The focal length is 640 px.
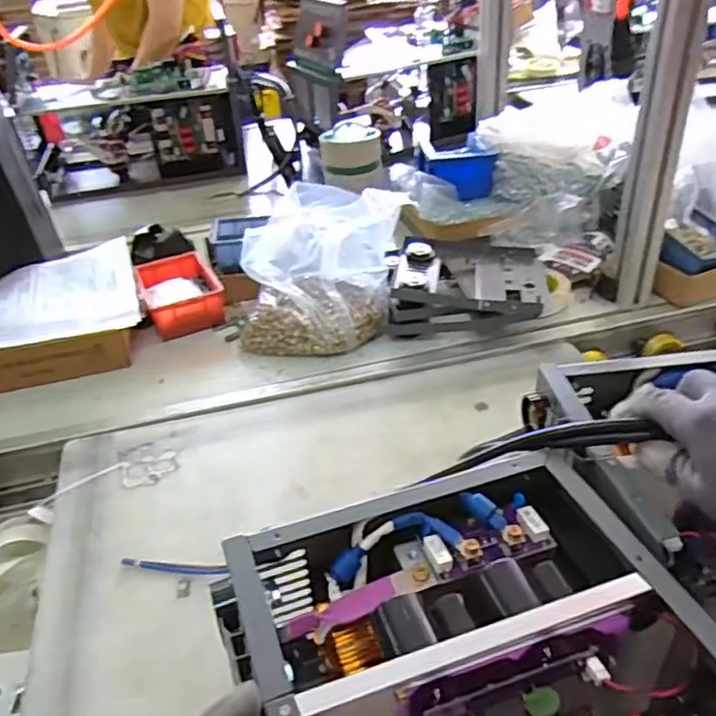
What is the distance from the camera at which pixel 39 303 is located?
825 mm

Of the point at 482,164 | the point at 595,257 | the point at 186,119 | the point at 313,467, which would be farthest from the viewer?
the point at 186,119

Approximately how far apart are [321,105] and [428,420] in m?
0.82

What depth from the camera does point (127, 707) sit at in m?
0.47

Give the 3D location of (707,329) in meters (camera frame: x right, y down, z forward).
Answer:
(0.462, -0.038, 0.851)

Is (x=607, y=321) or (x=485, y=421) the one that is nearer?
(x=485, y=421)

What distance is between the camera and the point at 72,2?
2159 mm

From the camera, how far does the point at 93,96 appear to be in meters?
1.28

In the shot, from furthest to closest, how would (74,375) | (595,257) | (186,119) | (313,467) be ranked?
(186,119) → (595,257) → (74,375) → (313,467)

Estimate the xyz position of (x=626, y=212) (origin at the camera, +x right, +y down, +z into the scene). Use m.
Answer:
(0.320, -0.174, 0.766)

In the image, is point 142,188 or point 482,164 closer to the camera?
point 482,164

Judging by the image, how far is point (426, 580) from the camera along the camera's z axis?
1.306 ft

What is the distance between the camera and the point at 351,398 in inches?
28.34

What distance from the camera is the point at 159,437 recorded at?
69.0cm

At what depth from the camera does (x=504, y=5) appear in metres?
1.02

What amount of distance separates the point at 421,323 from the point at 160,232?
47.9cm

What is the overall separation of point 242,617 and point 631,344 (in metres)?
0.65

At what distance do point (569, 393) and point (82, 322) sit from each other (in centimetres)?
58.2

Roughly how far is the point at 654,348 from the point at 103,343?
2.224ft

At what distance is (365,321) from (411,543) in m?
0.40

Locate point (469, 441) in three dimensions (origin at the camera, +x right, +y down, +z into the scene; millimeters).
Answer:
(113, 85, 653)

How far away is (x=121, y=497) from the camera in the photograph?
620 millimetres

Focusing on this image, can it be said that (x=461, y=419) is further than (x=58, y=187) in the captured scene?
No
